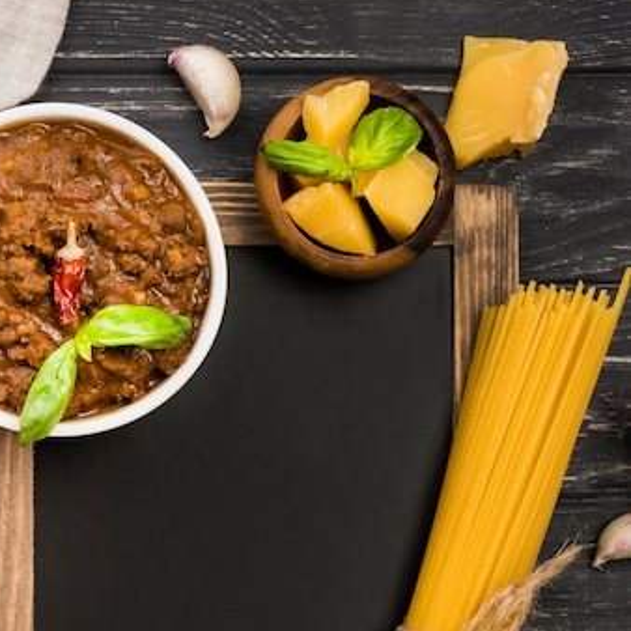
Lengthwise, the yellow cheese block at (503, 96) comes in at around 0.047 meters.
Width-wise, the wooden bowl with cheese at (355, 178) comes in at 0.059 meters.
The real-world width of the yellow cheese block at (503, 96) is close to 0.032 meters.
